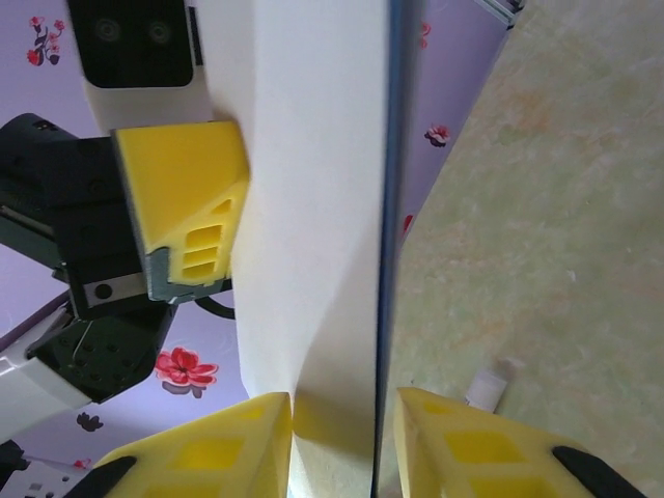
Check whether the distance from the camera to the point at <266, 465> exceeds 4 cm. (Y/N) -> Y.
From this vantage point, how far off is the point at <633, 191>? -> 30.8 cm.
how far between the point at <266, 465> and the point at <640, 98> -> 41.5 cm.
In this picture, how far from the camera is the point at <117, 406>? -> 69.1 cm.
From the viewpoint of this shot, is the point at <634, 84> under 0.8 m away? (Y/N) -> Y.
